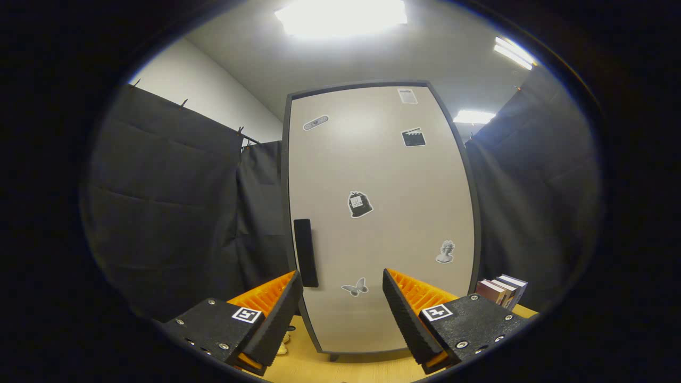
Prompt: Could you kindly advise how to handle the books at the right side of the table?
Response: Grip them gently but firmly by their sides so that they don't slip or get bent.

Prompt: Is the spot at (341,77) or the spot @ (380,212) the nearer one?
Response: the spot @ (380,212)

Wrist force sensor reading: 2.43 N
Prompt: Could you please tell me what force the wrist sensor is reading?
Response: It reads 2.43 N.

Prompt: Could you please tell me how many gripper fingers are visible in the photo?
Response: There are two gripper fingers visible.

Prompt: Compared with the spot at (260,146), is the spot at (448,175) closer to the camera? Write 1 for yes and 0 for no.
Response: 1

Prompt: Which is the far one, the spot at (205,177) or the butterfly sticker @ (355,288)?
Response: the spot at (205,177)

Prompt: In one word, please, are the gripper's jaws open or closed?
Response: Open

